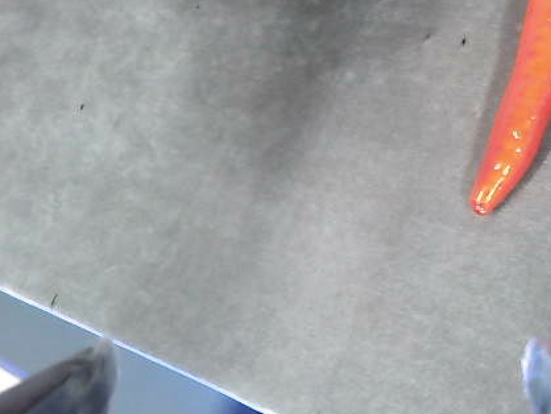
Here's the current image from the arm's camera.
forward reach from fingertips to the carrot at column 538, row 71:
22 centimetres
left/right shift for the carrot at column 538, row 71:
11 centimetres to the right
